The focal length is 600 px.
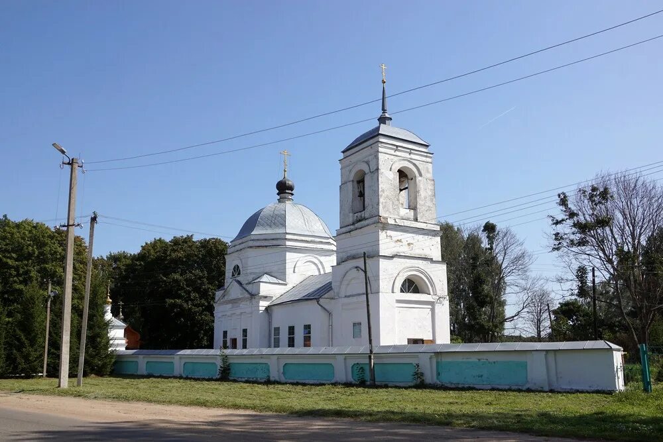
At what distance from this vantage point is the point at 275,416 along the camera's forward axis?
514 inches

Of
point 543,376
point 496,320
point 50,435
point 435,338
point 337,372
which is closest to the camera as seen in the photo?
point 50,435

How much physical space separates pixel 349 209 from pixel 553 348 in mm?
13271

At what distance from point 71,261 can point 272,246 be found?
16270mm

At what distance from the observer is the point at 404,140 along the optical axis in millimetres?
28031

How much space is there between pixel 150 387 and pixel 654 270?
2640 cm

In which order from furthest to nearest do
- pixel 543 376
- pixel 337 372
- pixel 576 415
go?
pixel 337 372, pixel 543 376, pixel 576 415

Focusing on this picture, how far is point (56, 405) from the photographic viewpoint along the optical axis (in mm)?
15727

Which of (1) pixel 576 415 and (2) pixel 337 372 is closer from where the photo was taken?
(1) pixel 576 415

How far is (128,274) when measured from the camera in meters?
51.4

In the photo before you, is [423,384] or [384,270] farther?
[384,270]

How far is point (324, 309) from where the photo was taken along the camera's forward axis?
29016mm

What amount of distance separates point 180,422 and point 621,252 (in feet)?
90.5

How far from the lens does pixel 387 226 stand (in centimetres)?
2633

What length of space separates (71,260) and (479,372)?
14.7 meters

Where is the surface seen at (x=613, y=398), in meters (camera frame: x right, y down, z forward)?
(6.90, 4.34, 14.59)

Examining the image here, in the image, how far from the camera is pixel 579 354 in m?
16.5

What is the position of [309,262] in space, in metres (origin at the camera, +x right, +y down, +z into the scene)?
(-1.36, 2.64, 37.75)

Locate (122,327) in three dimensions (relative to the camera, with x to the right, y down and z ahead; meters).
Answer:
(-13.37, 6.85, 38.28)

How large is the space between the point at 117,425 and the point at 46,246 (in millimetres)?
33545

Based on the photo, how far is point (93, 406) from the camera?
15.2 metres

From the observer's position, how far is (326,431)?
10.5 m

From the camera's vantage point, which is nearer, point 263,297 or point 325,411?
point 325,411
